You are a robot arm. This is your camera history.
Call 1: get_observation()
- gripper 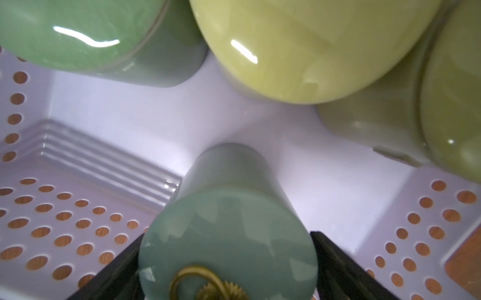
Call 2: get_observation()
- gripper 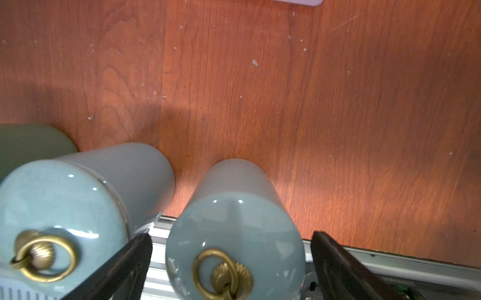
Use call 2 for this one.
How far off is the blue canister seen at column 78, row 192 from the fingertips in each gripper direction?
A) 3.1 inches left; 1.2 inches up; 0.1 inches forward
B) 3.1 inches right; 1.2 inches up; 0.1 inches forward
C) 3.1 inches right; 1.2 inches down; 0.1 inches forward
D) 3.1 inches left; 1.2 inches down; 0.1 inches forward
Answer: A)
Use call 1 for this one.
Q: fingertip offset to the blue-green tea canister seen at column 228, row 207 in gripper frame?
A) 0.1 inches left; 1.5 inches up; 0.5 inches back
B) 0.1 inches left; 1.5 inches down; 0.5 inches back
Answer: A)
